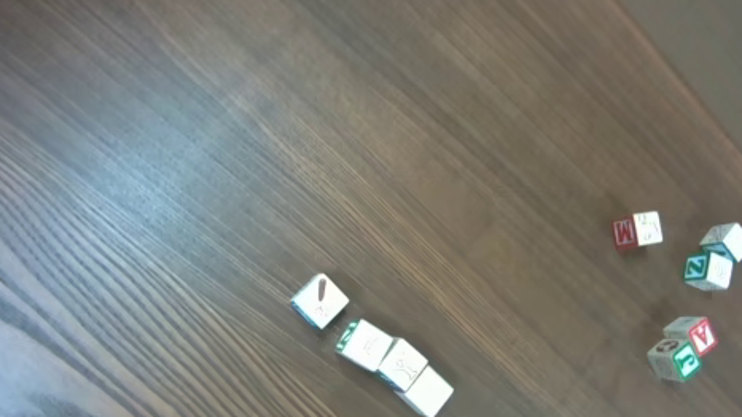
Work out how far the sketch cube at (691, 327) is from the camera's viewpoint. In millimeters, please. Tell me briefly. Roughly 498 millimetres from the viewpoint.
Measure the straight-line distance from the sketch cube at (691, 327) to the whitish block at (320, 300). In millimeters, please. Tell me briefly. I get 364 millimetres.
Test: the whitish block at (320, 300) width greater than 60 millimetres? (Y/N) N
